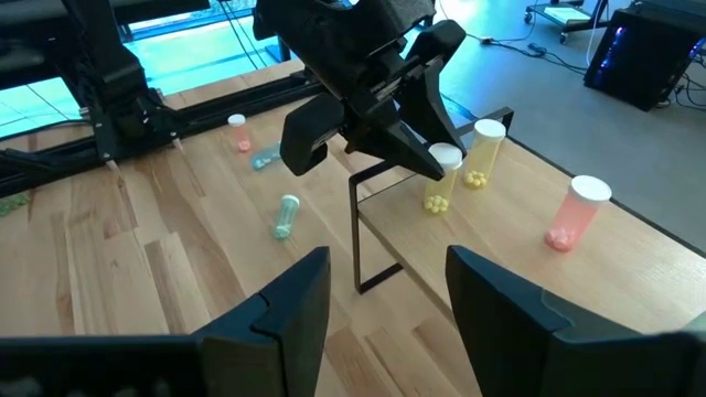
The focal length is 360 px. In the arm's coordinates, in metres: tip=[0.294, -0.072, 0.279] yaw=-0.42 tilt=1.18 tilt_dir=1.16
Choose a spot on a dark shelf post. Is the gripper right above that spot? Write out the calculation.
Dark shelf post: pixel (355, 237)
Spot straight below the gripper: below the picture
Gap right in the picture ≈ -0.021 m
Gap up in the picture ≈ 0.166 m
Picture right, in the arm's axes = (cos(yaw), sin(yaw)) = (cos(-0.42), sin(-0.42)) = (0.913, -0.408)
Picture up, in the arm's axes = (-sin(yaw), cos(yaw)) = (0.408, 0.913)
Move = gap right × picture right + gap up × picture up = -0.021 × (0.913, -0.408) + 0.166 × (0.408, 0.913) = (0.049, 0.160) m
Target = tip + move = (0.294, -0.072) + (0.049, 0.160) = (0.343, 0.088) m
Length of the move = √(0.049² + 0.160²) = 0.167 m
Lined up (within 0.02 m)? 0.167 ≥ 0.02, so no
